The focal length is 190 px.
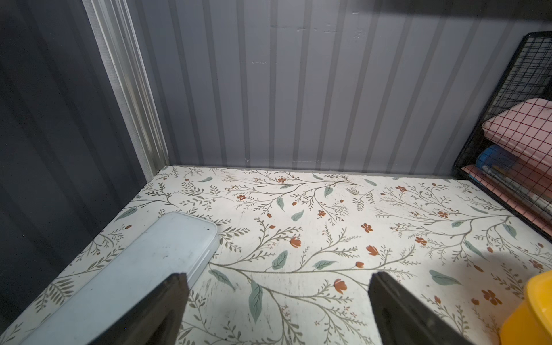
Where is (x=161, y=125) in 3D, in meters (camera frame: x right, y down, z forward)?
(-0.254, -0.098, 0.431)

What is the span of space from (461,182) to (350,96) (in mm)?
289

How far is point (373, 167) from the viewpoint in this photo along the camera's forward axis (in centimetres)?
46.1

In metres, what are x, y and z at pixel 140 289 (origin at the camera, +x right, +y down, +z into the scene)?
(-0.130, 0.105, 0.187)

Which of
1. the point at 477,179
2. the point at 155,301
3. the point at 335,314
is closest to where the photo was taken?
the point at 155,301

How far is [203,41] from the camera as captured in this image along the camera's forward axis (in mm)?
347

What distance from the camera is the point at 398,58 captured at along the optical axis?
0.346m

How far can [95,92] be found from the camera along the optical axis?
31.5 cm

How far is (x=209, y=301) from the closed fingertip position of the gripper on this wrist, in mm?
155

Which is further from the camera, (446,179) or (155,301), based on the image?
(446,179)

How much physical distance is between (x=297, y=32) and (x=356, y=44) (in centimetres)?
10.5

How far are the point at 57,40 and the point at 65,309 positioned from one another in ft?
1.019

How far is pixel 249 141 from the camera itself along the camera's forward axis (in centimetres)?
43.8

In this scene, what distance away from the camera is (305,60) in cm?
35.4

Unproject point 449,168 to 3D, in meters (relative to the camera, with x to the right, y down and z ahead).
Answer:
(0.411, -0.009, 0.456)

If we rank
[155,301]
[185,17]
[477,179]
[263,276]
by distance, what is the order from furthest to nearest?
1. [477,179]
2. [185,17]
3. [263,276]
4. [155,301]

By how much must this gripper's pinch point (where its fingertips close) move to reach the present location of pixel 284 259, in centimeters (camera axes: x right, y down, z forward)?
(1.2, 5.4, 15.6)

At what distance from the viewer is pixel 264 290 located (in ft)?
0.719

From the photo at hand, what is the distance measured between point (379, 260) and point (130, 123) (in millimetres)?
489

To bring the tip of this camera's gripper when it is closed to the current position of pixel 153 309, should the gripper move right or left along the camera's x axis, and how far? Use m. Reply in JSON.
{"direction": "left", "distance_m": 0.045}

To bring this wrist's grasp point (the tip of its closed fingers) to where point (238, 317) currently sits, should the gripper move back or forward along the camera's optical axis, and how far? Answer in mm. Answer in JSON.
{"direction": "forward", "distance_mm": 102}

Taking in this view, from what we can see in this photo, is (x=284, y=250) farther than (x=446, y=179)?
No

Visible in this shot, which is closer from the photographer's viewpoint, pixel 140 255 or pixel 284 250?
pixel 140 255

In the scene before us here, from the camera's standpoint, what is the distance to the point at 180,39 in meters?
0.347

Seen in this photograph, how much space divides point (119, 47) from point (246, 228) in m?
0.365

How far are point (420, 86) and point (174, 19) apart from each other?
0.461m

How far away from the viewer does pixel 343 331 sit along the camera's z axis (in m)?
0.190
